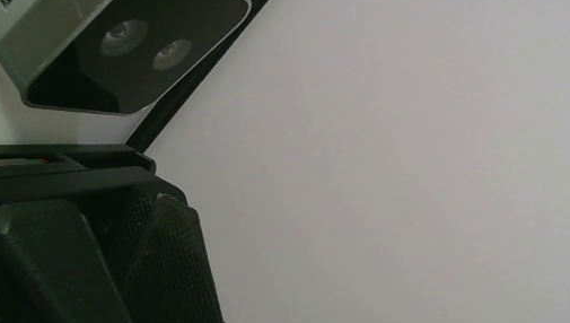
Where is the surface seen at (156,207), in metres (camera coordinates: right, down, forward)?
(-0.033, 0.012, 0.128)

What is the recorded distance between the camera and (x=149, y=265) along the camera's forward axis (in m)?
0.13

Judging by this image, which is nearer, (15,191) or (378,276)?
(15,191)

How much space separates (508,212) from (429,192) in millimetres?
108

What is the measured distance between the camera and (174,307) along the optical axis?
0.409ft

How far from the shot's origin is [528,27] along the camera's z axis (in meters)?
0.64

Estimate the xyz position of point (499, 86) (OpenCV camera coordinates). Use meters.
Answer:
(0.291, -0.101, 0.654)

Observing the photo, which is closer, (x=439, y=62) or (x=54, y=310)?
(x=54, y=310)

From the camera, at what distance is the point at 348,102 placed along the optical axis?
0.76 metres

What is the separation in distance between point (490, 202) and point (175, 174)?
1.816ft

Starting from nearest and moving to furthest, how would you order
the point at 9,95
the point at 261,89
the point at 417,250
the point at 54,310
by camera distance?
1. the point at 54,310
2. the point at 9,95
3. the point at 417,250
4. the point at 261,89

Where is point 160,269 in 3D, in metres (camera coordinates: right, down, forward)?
(-0.032, 0.028, 0.127)

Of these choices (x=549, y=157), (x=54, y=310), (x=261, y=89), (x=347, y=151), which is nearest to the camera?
(x=54, y=310)

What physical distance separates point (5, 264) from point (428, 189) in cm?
65.1

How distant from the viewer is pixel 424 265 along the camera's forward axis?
26.63 inches

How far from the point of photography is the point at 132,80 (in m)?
0.11

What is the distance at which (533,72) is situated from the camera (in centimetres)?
63.5

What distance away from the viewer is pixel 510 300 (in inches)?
24.29

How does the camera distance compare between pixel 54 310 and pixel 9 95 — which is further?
pixel 9 95

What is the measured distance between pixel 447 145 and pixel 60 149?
2.036ft

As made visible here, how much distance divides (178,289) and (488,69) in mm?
639

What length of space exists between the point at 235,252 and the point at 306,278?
0.460 ft

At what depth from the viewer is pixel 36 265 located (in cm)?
8.6
